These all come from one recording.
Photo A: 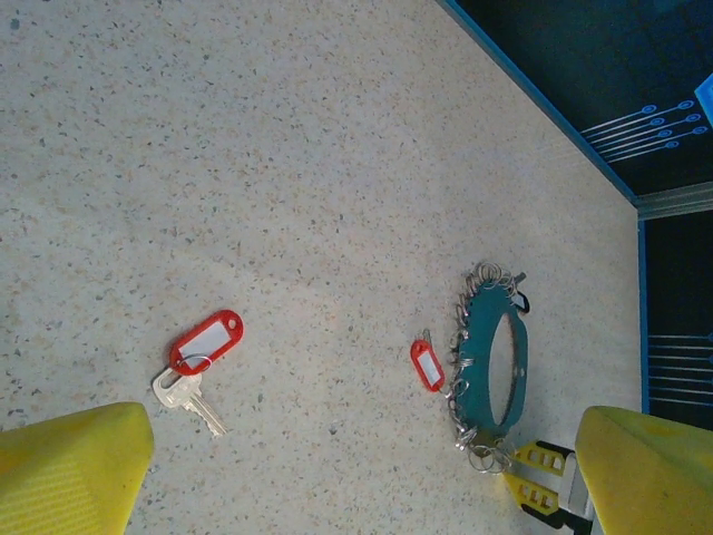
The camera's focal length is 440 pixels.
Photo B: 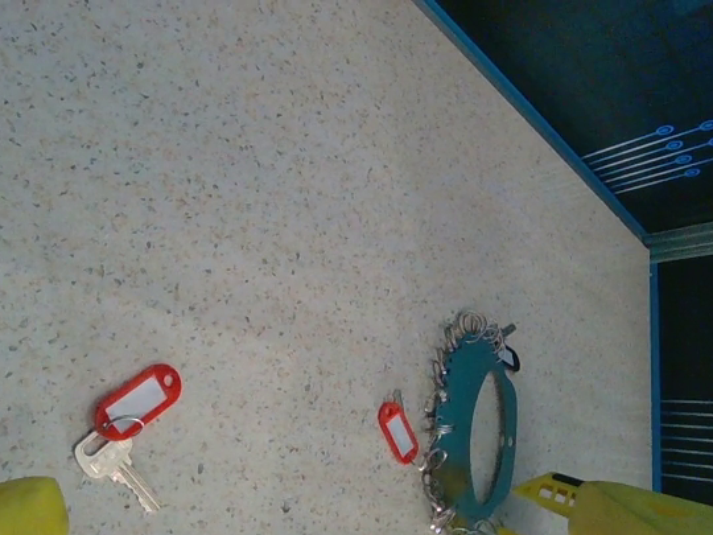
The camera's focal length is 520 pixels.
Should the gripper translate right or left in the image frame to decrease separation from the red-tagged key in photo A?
left
